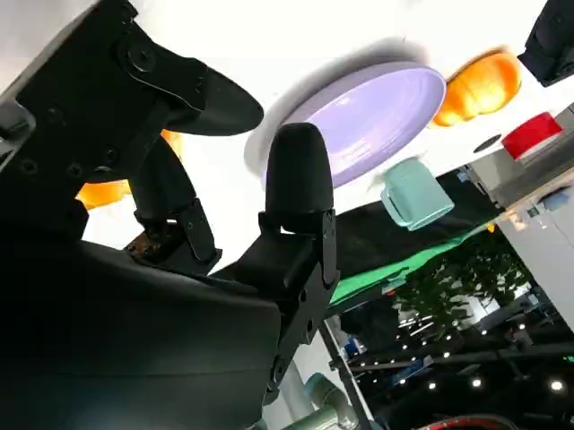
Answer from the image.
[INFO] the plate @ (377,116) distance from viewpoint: 0.355 m
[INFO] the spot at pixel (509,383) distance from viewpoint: 4.244 m
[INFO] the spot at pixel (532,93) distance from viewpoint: 0.526 m
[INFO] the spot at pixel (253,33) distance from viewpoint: 0.201 m
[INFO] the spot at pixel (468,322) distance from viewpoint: 4.250 m
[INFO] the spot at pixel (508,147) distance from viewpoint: 0.694 m
